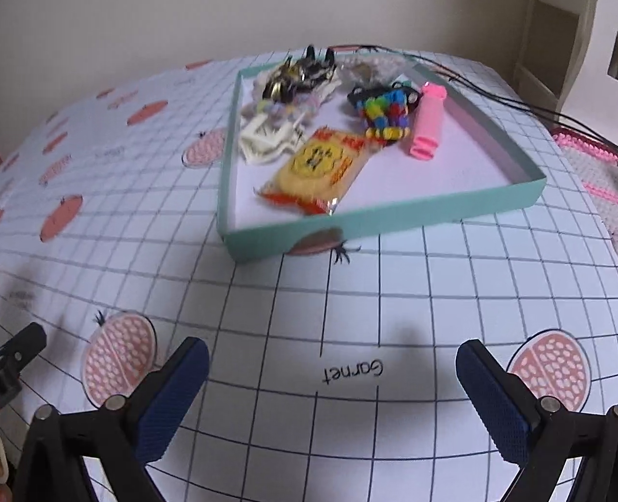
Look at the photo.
- measured distance the pink clip @ (426, 124) to the multicoloured bead toy @ (385, 112): 4 cm
- real distance the yellow snack packet @ (316, 170) to the teal shallow box @ (373, 220): 5 cm
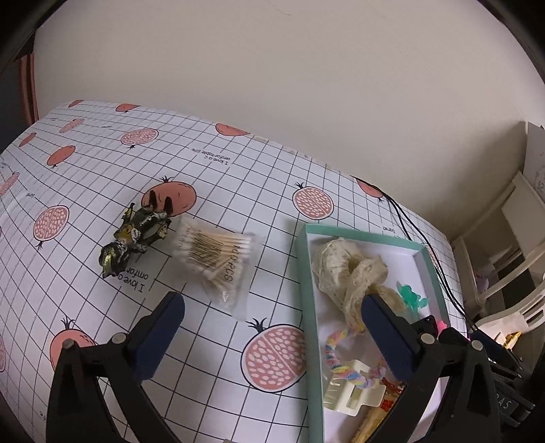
- measured distance the toy figurine @ (136, 235) to the spot at (414, 82): 48 cm
- real distance the tray @ (305, 273) to the spot at (228, 331): 9 cm
